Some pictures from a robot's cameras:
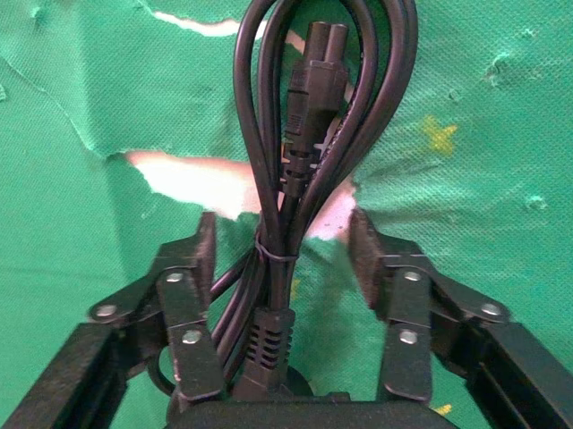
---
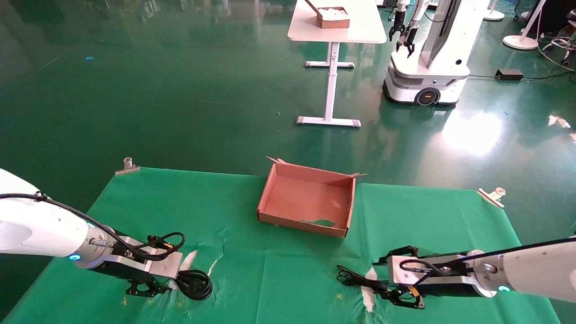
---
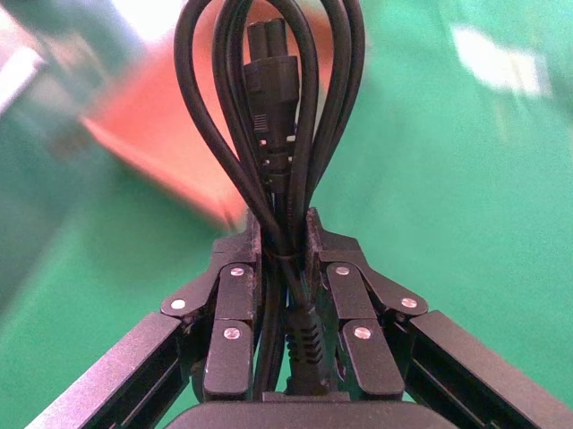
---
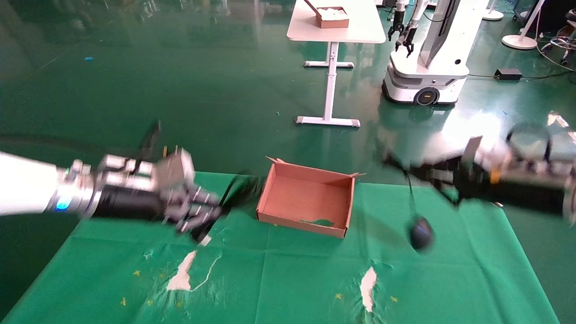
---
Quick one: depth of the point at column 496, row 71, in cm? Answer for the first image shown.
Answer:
Close to 14.7 cm.
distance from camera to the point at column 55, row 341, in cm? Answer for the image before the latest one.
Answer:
Roughly 35.1 cm from the viewpoint.
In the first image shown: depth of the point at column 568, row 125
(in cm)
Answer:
Estimated at 15.2 cm.
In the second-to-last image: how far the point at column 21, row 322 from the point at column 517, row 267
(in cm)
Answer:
About 46.0 cm apart.
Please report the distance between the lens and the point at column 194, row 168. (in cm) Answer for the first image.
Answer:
Somewhere near 17.9 cm.
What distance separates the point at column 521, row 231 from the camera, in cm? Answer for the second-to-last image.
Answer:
Close to 35.4 cm.
